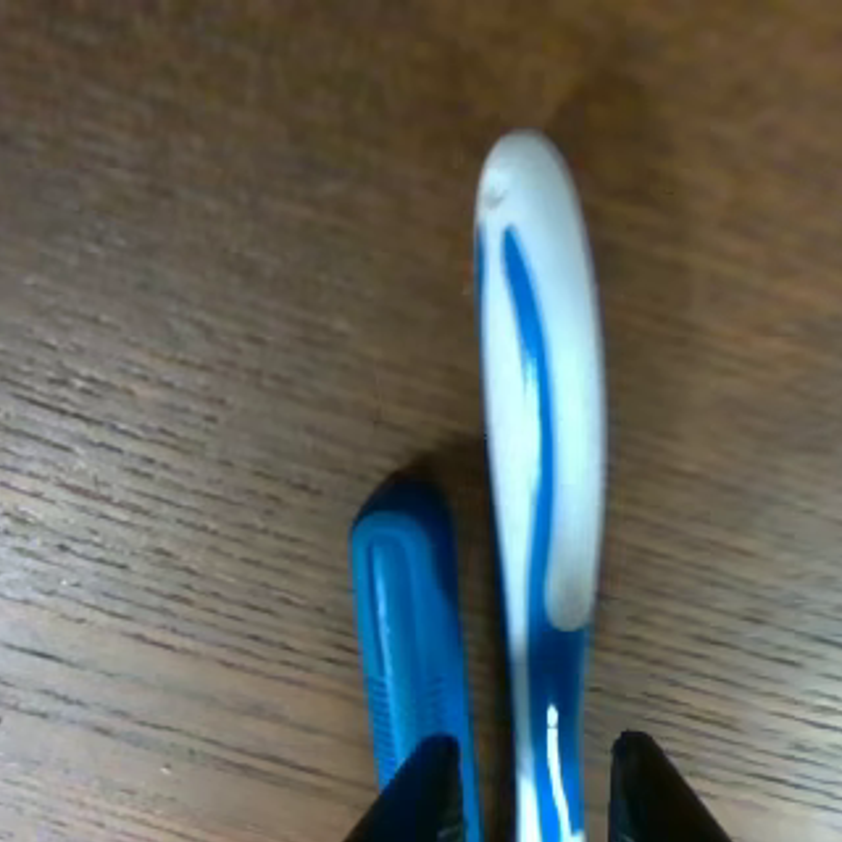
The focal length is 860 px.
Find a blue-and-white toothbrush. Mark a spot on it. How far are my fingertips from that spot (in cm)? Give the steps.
Where the fingertips would meet: at (538, 779), depth: about 9.5 cm
Blue-and-white toothbrush: at (538, 314), depth: about 7.9 cm
Ahead = object depth - fingertip depth = 7.9 - 9.5 = -1.6 cm
Right of the fingertips: about 0.0 cm
Down from the fingertips: about -4.9 cm
Distance = sqrt(ahead^2 + right^2 + down^2) = sqrt((-1.6)^2 + 0.0^2 + (-4.9)^2) = 5.2 cm
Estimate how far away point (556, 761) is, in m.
0.104
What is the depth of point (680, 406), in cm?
9.1
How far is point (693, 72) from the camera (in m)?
0.077
